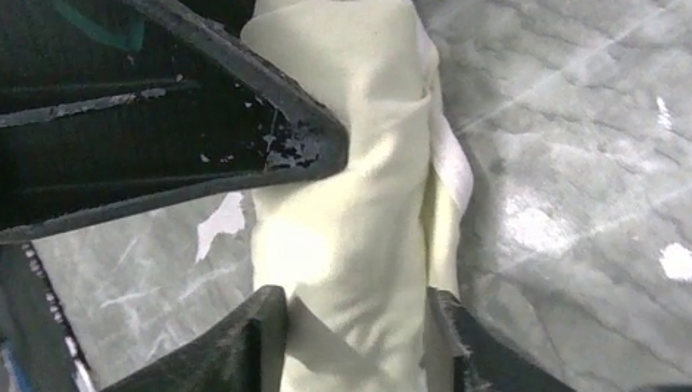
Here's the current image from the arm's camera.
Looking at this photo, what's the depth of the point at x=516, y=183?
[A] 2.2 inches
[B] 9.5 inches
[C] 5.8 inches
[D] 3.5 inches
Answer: [C]
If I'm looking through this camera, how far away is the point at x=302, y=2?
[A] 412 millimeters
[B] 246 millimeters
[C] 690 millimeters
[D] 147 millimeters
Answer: [D]
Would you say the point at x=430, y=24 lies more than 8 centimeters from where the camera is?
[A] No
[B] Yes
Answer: [B]
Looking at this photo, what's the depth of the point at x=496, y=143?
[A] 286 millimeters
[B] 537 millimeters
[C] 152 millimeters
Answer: [C]
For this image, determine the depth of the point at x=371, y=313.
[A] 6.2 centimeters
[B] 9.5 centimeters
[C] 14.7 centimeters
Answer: [C]
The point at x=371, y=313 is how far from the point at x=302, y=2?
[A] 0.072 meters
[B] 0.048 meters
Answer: [A]
